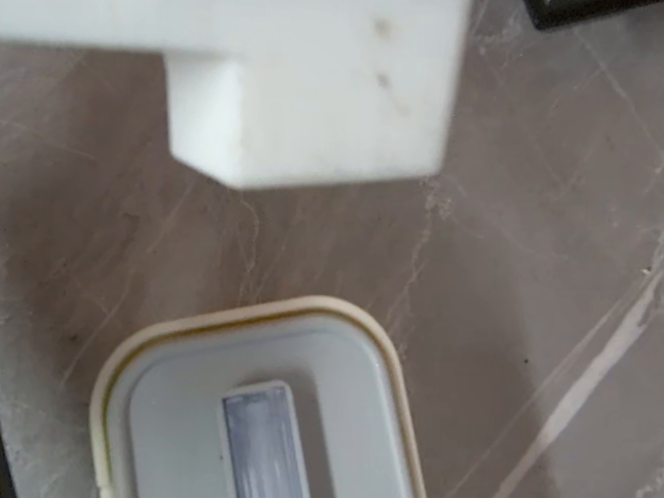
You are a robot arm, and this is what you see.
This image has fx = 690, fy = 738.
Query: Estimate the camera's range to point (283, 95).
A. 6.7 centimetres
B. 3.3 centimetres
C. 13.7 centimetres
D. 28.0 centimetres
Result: A
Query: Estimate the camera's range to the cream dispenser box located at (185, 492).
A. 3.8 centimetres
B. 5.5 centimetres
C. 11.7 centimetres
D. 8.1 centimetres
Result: C
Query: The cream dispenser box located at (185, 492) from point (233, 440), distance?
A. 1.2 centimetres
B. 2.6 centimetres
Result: A
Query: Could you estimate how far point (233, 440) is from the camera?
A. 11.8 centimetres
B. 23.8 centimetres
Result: A
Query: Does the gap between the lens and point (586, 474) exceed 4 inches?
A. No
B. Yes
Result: B
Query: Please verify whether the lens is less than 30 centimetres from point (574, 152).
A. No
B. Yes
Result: B
